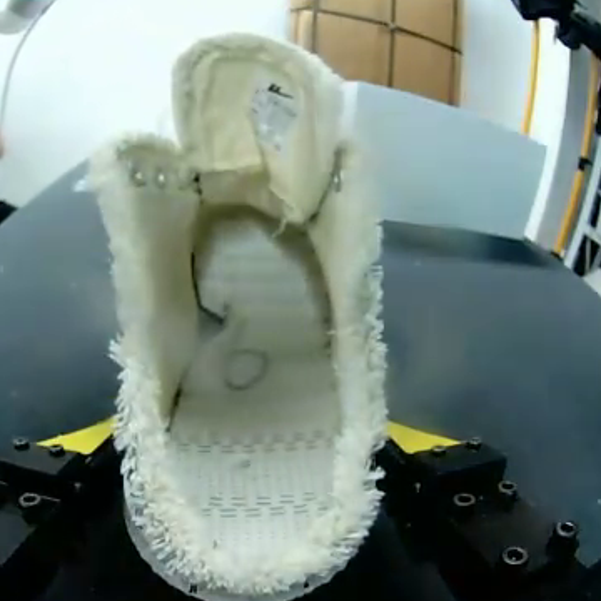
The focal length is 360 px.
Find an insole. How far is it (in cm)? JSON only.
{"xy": [256, 418], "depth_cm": 12.5}
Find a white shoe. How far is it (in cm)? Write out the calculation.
Pixel: (286, 481)
Edge pixels: (123, 333), (379, 306)
Span in the image = √((379 - 123)² + (333 - 306)²) = 257 px
True span ≈ 7.1 cm
Depth = focal length × true span / span in the image = 360 × 7.1 / 257 = 9.9 cm
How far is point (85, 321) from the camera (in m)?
0.18
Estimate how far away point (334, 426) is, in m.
0.12
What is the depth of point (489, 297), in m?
0.23
